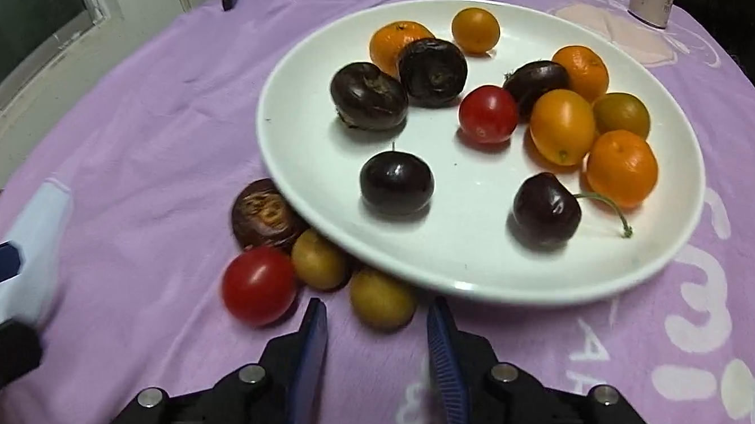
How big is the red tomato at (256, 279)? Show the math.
Real span ~ 3.1 cm
Edges: (245, 250), (273, 324)
Apparent span = sqrt((273 - 245)**2 + (324 - 250)**2) = 79 px
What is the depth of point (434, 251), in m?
0.142
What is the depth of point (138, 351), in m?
0.127
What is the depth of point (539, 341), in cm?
12.2
